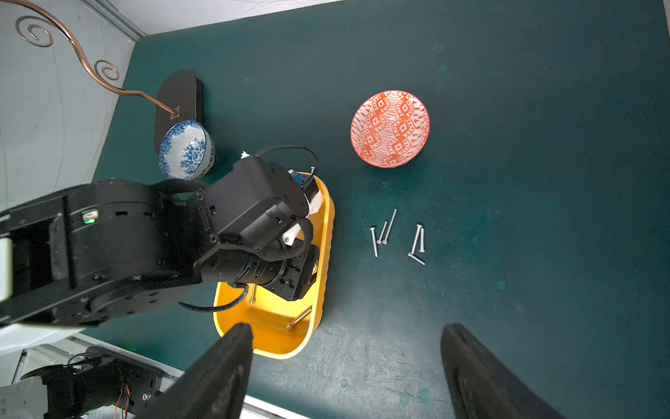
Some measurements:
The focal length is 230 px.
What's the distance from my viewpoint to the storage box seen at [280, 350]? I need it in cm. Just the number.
34
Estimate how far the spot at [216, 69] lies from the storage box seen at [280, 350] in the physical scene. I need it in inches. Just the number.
23
